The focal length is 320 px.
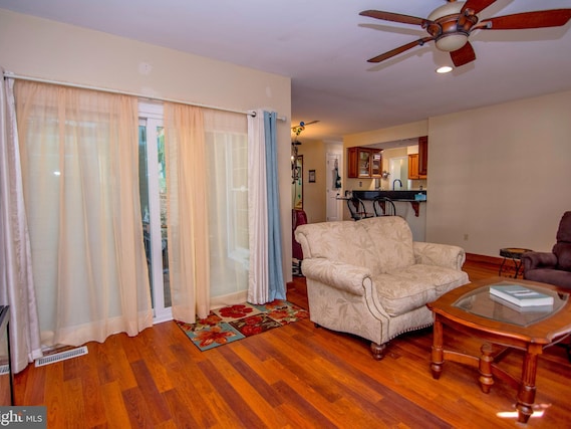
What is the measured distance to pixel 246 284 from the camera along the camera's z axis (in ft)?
11.4

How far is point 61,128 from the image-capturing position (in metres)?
2.43

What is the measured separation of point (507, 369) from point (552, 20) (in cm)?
216

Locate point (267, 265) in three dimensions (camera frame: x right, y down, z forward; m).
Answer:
(-0.19, 0.55, 3.43)

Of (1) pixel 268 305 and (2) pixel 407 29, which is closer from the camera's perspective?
(2) pixel 407 29

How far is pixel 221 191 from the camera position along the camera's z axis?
3.24 metres

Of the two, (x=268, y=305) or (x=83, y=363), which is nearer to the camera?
(x=83, y=363)

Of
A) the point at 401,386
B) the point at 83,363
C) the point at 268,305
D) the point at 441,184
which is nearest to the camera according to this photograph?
the point at 401,386

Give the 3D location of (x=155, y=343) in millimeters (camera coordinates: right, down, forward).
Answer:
(-1043, 1032, 2610)

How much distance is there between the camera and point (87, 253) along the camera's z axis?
2562 mm

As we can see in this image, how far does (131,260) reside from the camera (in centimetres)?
270

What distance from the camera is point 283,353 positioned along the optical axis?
2397mm

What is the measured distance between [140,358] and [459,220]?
17.1ft

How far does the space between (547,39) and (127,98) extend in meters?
3.58

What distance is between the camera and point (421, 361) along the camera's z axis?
223 cm

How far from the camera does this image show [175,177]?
2.94m

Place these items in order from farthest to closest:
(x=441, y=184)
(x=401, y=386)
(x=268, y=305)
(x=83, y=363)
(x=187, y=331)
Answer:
(x=441, y=184)
(x=268, y=305)
(x=187, y=331)
(x=83, y=363)
(x=401, y=386)

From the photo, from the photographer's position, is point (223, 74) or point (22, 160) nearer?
point (22, 160)

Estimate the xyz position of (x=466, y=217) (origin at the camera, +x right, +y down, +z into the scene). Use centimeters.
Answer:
(311, 5, 536)

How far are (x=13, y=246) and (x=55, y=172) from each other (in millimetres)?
589

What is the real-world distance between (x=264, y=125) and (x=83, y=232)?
1911 mm

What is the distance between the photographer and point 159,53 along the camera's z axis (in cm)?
290

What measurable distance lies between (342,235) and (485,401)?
4.98 feet
